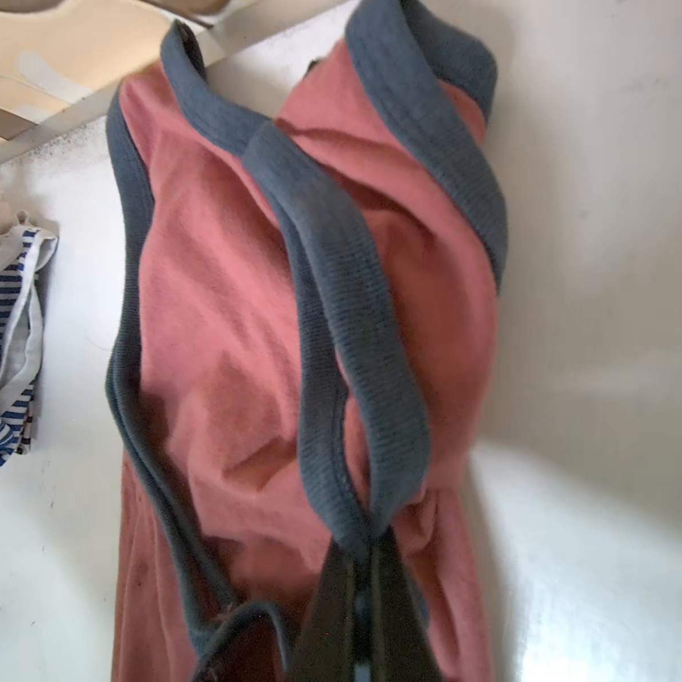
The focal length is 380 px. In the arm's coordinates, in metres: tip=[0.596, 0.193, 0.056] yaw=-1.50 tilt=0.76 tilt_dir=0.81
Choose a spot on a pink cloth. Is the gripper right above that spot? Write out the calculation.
Pink cloth: pixel (220, 318)
Spot straight below the gripper: (391, 521)
Offset right in the picture ~ -0.074 m
Offset up in the picture ~ 0.059 m
Picture right, in the arm's axes = (cos(yaw), sin(yaw)) = (cos(-1.50), sin(-1.50)) = (0.071, -0.997)
Picture up, in the arm's axes = (-sin(yaw), cos(yaw)) = (0.997, 0.071)
Move = offset right * picture right + offset up * picture up = -0.074 * (0.071, -0.997) + 0.059 * (0.997, 0.071) = (0.054, 0.078) m
New position = tip + move = (0.596, 0.193) + (0.054, 0.078) = (0.650, 0.271) m
Distance to move = sqrt(0.054**2 + 0.078**2) = 0.095 m
Lined up (within 0.02 m)? 0.095 >= 0.02, so no
